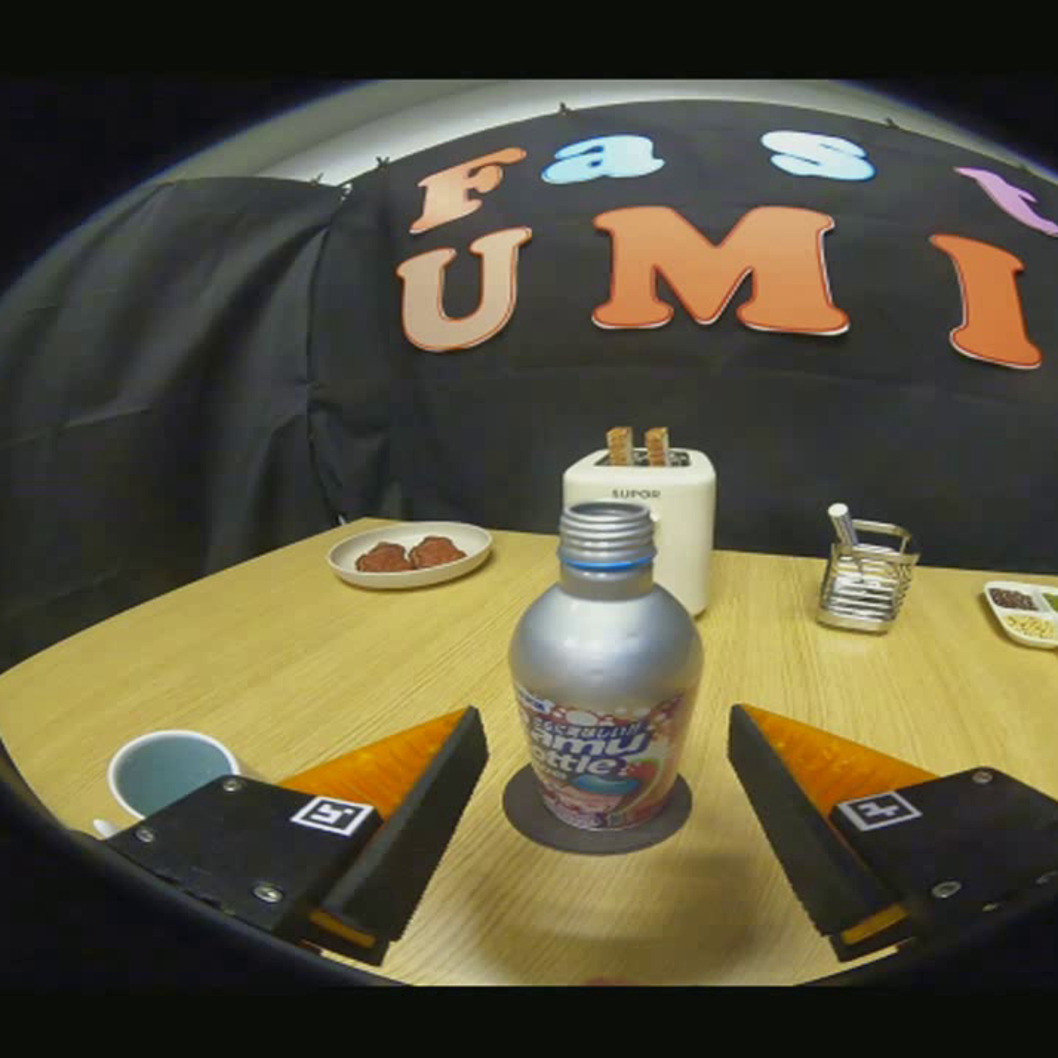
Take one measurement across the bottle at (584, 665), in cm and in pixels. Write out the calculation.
True span ~ 6.5 cm
Opposite edges: (510, 665), (701, 665)
Span in pixels = 701 - 510 = 191 px
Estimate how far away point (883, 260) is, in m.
0.465
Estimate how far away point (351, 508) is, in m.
0.837
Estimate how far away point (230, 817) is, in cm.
6.1
